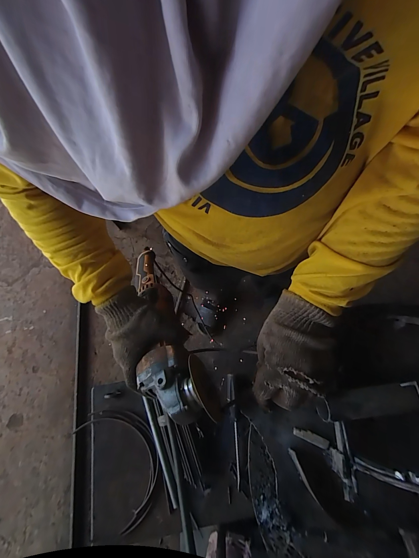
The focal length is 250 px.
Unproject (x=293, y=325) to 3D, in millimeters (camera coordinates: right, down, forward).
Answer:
(99, 55, 294)

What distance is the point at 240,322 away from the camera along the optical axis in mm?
1165

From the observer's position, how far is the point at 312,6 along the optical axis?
0.09 meters

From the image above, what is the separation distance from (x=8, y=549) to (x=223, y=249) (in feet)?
4.97

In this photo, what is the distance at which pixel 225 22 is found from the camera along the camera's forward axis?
0.380ft

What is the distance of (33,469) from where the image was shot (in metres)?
1.04

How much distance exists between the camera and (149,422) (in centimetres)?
58.9

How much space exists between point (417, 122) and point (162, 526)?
0.80m

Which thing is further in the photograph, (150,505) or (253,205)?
(150,505)

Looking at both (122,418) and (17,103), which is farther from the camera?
(122,418)

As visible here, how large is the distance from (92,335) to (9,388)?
43.0cm

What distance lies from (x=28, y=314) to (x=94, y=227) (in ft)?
3.84

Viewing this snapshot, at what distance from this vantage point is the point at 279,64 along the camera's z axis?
0.10m

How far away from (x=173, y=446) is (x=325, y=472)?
36.9 cm

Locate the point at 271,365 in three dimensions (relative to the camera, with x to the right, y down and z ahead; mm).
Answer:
(70, 97, 282)

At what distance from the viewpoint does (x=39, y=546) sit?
96.9cm

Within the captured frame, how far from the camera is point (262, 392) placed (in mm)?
285

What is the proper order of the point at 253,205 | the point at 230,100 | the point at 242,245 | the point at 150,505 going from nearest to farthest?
the point at 230,100 → the point at 253,205 → the point at 242,245 → the point at 150,505

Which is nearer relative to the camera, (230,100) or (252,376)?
(230,100)

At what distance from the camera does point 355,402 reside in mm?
293

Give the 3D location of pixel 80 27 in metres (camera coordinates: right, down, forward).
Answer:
(-0.054, -0.105, 0.104)

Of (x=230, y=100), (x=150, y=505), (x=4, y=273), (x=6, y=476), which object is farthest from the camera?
(x=4, y=273)

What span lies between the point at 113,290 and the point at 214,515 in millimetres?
571
